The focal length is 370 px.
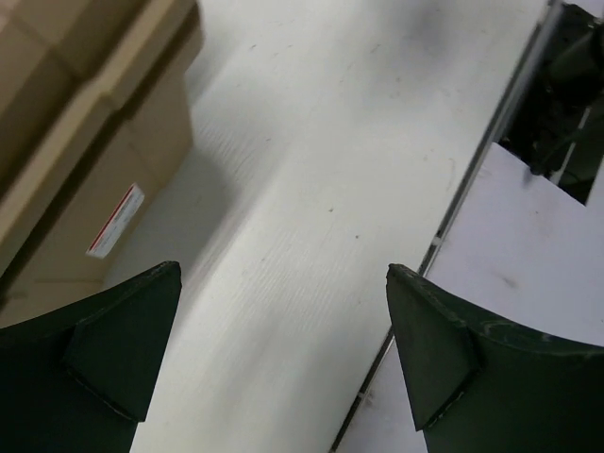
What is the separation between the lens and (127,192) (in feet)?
0.751

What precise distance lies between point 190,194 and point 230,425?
0.657 feet

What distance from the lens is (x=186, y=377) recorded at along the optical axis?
309 millimetres

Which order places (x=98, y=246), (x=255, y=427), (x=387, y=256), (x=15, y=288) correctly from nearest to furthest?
(x=15, y=288), (x=98, y=246), (x=255, y=427), (x=387, y=256)

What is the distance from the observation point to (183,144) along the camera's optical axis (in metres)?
0.302

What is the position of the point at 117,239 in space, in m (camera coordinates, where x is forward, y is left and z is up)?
(0.273, 0.131, -0.007)

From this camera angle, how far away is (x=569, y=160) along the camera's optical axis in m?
0.399

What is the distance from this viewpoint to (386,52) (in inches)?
15.11

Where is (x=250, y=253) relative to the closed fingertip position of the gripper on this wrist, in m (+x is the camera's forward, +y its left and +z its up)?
(0.183, 0.034, -0.004)

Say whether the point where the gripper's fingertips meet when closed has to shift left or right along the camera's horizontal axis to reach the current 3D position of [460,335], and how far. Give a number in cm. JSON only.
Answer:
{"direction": "right", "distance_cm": 4.2}

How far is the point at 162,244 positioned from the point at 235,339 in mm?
103

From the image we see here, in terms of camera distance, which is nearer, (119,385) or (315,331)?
(119,385)

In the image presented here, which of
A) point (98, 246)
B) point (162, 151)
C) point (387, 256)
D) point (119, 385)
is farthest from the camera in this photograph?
point (387, 256)

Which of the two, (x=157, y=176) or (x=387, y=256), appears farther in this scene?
(x=387, y=256)

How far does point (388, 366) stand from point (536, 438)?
28.9 cm

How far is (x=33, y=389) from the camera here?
0.223 feet

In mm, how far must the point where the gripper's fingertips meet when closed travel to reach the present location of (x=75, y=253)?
123

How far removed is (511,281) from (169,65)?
0.358 metres

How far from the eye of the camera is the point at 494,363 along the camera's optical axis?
6.8 centimetres

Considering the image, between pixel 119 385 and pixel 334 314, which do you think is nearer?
pixel 119 385

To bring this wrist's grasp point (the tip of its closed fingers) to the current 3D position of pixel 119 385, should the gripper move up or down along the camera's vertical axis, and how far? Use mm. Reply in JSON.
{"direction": "down", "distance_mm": 26}

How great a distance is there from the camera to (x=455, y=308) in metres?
0.095

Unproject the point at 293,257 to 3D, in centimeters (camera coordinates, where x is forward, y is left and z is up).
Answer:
(33.7, 0.2, -2.5)

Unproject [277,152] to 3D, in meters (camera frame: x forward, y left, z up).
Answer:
(0.350, 0.016, 0.073)

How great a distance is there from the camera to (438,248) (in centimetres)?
35.9

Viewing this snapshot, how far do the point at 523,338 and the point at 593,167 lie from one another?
1.457 feet

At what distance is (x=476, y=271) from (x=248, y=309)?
0.222 m
